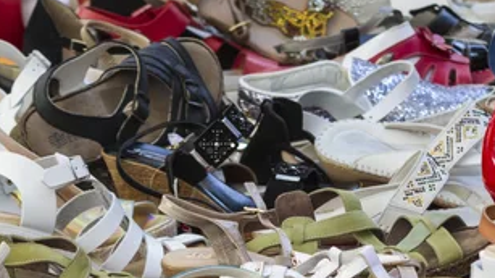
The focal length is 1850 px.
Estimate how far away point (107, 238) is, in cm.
184.9
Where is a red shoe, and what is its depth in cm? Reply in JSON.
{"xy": [144, 20], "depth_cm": 248.7}
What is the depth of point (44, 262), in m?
1.813
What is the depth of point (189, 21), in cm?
249.0
